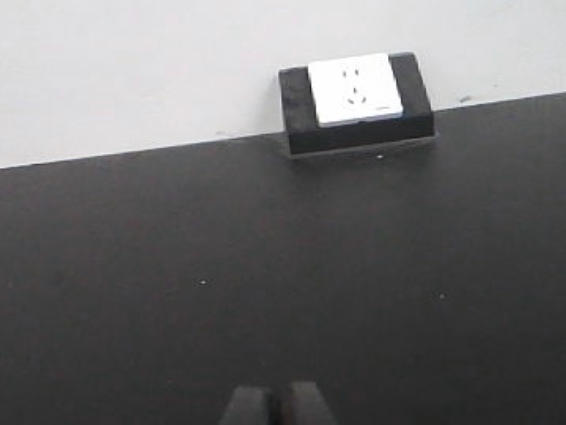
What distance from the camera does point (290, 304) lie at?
1.617 feet

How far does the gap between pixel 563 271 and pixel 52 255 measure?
0.378 meters

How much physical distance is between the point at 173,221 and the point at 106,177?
0.159 metres

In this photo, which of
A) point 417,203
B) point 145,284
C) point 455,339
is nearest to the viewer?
point 455,339

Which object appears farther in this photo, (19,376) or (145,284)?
(145,284)

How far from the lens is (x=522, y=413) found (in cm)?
36.9

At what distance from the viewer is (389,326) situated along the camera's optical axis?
0.456m

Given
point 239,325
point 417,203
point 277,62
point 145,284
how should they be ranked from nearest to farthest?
point 239,325 < point 145,284 < point 417,203 < point 277,62

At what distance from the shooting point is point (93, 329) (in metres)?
0.492

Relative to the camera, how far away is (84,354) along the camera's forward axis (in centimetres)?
46.4

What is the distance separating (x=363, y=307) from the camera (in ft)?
1.574

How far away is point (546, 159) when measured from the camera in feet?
2.239

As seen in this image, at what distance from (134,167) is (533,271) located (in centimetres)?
43.8

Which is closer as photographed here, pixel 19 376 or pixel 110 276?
pixel 19 376

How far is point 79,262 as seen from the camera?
1.946 ft

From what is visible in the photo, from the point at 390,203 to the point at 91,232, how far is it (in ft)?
0.818

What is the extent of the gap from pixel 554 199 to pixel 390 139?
0.210m

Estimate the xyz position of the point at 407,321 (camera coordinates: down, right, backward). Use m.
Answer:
(0.065, 0.074, -0.458)

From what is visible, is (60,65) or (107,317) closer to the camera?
(107,317)

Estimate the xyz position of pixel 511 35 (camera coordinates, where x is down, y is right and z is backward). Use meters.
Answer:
(-0.189, 0.244, -0.840)

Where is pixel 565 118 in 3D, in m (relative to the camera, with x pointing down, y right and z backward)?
(-0.093, 0.280, -0.779)

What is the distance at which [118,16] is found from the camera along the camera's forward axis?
2.614ft

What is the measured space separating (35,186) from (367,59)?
0.364m
